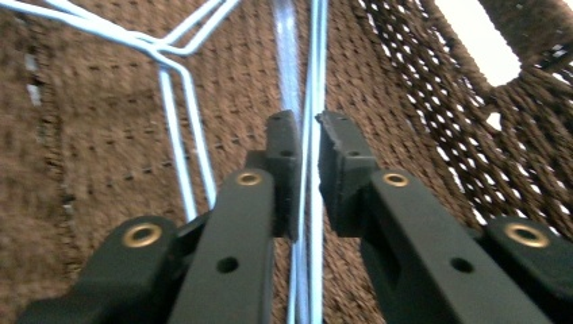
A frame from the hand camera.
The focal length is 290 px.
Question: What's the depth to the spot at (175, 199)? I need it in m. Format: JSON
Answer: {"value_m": 0.174}

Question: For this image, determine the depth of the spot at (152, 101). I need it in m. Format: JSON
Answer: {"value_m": 0.189}

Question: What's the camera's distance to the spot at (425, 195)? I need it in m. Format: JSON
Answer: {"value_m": 0.072}

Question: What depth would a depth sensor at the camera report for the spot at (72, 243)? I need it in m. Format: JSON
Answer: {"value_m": 0.153}

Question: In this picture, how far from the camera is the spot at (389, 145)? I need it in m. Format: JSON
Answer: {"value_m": 0.224}

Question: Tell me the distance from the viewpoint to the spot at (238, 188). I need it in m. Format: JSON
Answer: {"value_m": 0.076}

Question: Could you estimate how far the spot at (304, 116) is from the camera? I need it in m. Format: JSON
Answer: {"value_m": 0.214}

